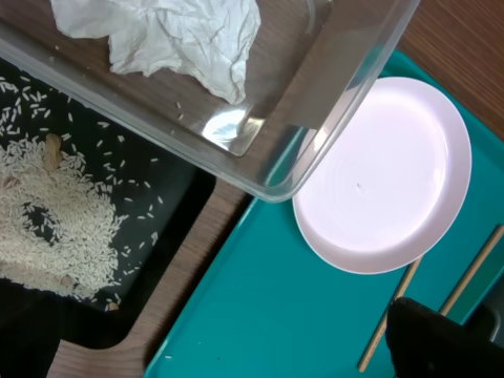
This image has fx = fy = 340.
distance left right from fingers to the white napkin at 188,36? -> 2.8 cm left
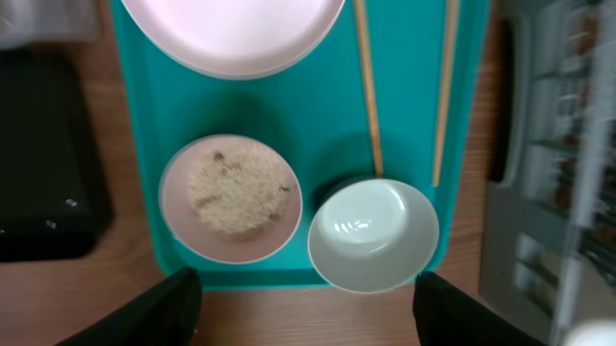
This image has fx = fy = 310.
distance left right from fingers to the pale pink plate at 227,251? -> 7.7 cm left
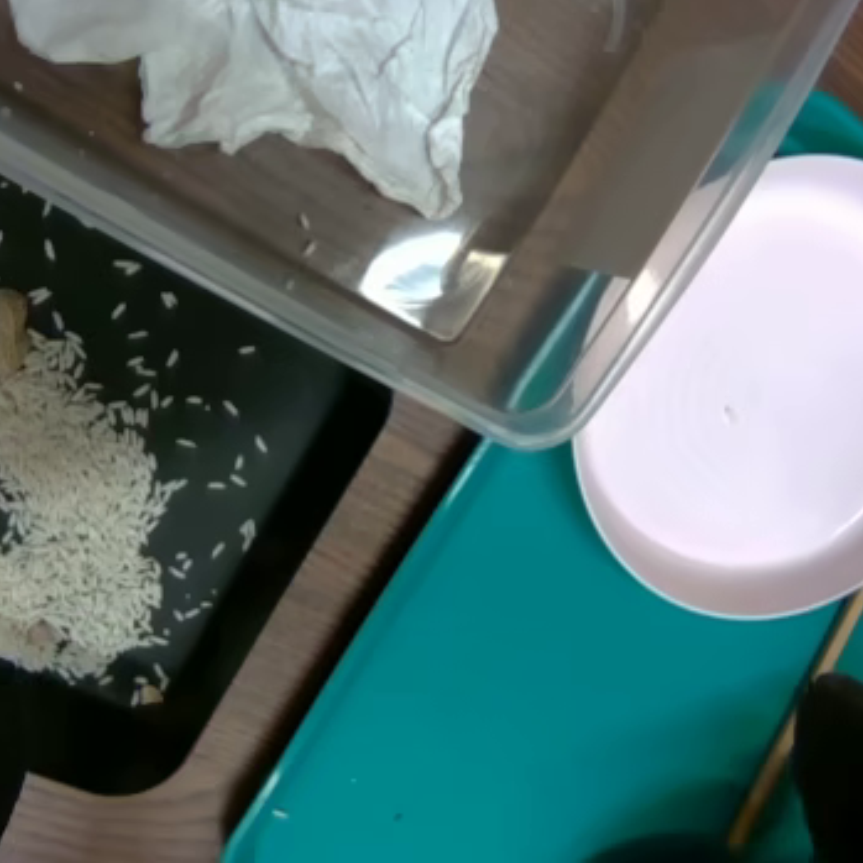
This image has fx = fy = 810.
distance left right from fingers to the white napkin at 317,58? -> 3.2 cm left
